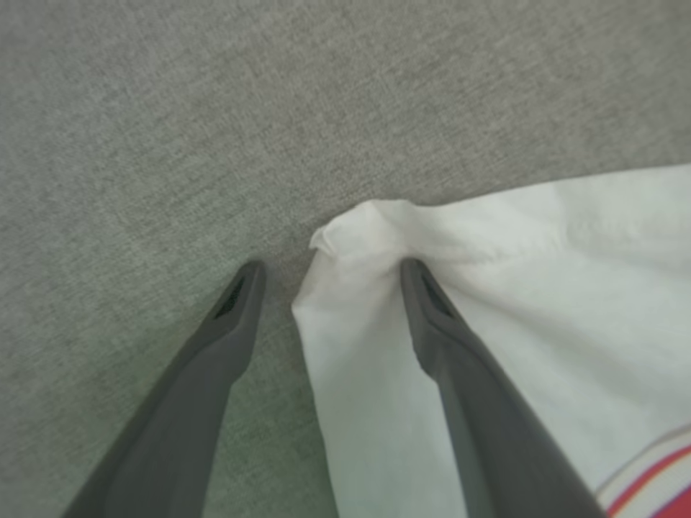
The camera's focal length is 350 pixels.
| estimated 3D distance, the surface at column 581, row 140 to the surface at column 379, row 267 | 72 mm |
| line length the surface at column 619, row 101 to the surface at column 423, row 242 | 73 mm |
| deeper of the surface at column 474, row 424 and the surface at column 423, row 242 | the surface at column 423, row 242 |
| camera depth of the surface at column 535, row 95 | 106 mm |
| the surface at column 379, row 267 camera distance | 103 mm |
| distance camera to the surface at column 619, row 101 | 107 mm |
